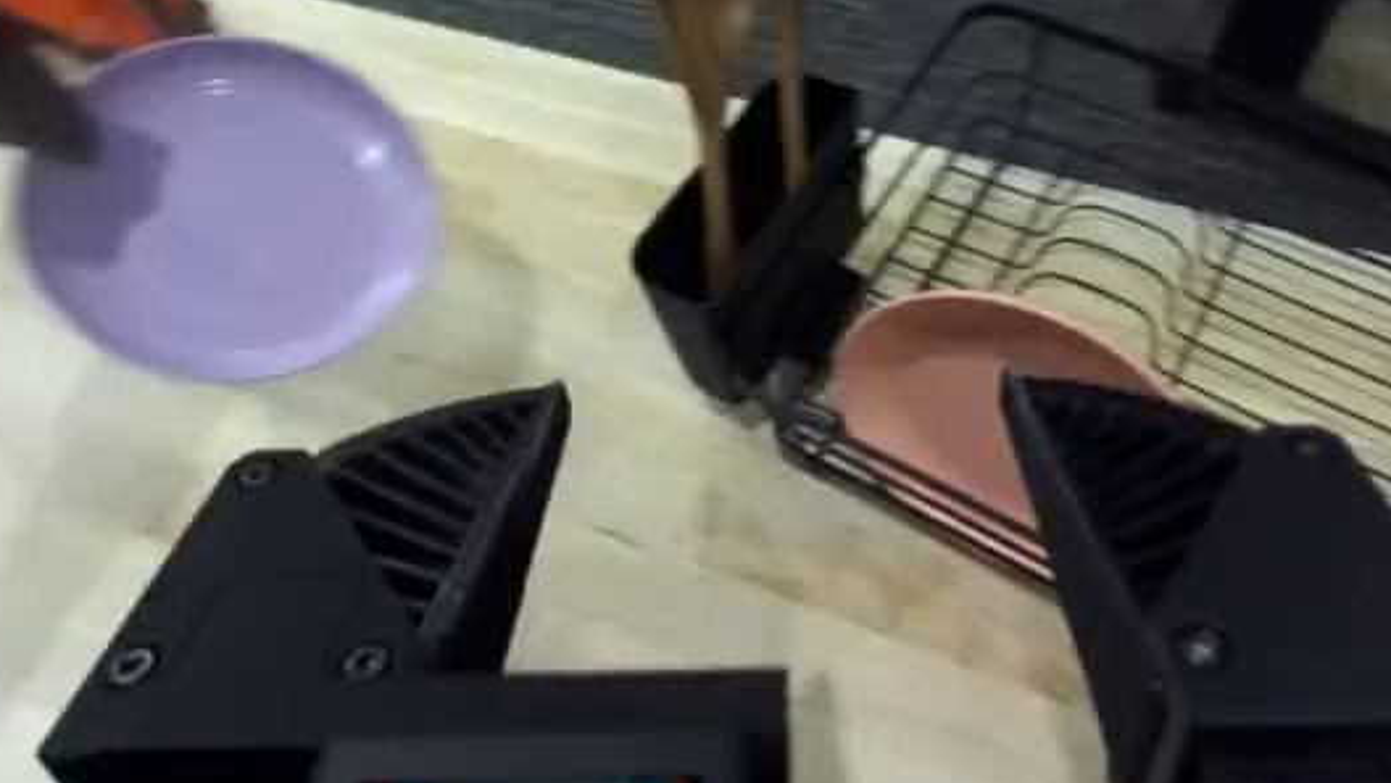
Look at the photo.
Q: distance camera the plate
Measure in centimeters. Digits only.
A: 46.2
Q: The plate width, in centimeters? Digits only.
A: 16.5
